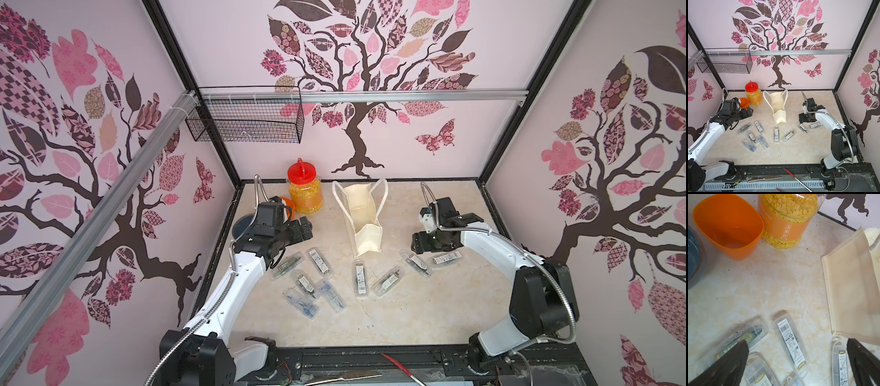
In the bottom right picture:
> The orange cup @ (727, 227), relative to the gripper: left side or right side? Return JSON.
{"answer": "left"}
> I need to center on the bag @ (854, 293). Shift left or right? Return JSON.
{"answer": "right"}
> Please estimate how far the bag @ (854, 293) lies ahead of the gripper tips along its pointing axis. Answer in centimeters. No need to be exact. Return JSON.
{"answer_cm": 16}
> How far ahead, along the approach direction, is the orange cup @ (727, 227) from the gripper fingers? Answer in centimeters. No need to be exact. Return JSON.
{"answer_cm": 24}
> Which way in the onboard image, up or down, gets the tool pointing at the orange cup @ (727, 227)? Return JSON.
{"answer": "up"}
